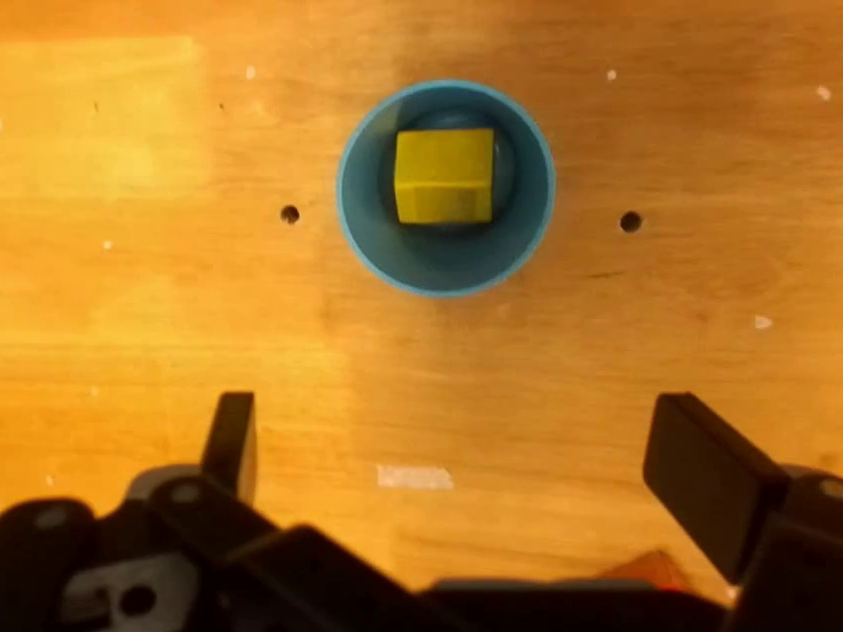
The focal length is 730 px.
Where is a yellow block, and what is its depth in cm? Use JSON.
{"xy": [444, 157], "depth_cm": 32.1}
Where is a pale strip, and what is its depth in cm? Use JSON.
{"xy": [415, 477], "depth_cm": 41.5}
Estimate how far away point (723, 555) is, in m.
0.133
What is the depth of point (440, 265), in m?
0.320
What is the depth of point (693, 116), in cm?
32.6
